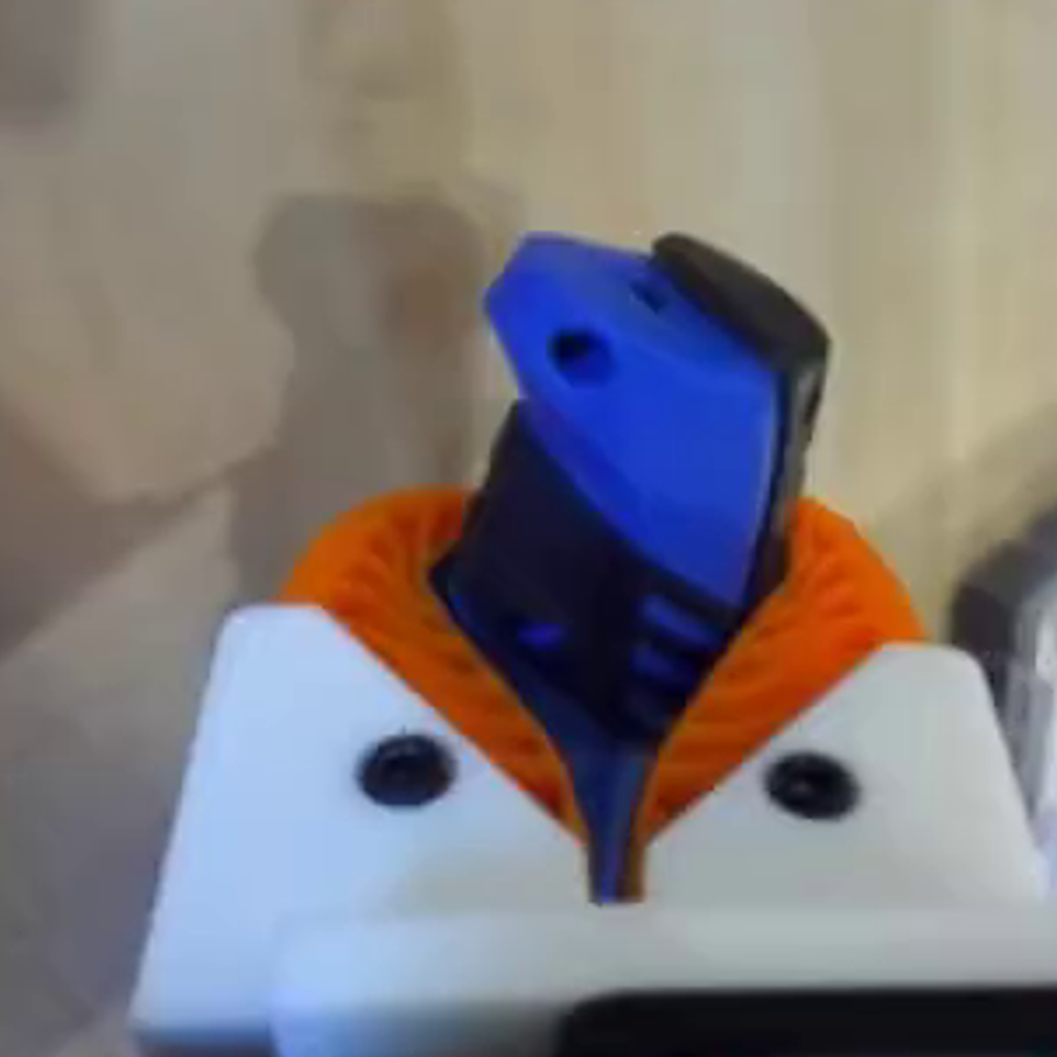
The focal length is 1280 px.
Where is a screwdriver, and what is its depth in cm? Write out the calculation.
Position in the image: (645, 477)
Opposite edges: (462, 529), (770, 594)
Size in pixels = sqrt((770 - 462)**2 + (594 - 529)**2) = 315 px
Physical size ~ 4.1 cm
Depth = focal length * physical size / size in pixels = 1280 * 4.1 / 315 = 16.7 cm
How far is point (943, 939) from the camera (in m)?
0.104
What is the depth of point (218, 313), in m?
0.191
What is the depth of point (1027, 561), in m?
0.440
